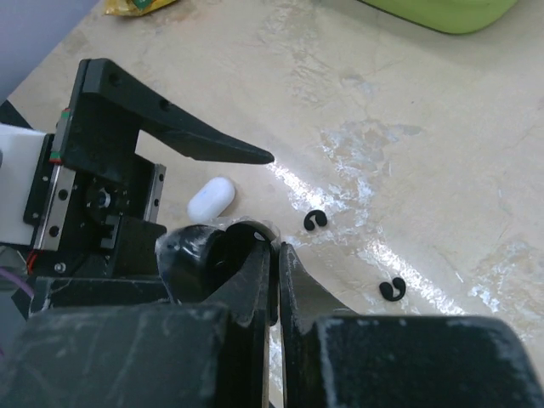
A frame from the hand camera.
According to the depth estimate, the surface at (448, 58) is forty centimetres from the camera.
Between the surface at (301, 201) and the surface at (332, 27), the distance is twenty-five centimetres.
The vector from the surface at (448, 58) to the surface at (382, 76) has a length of eight centimetres.
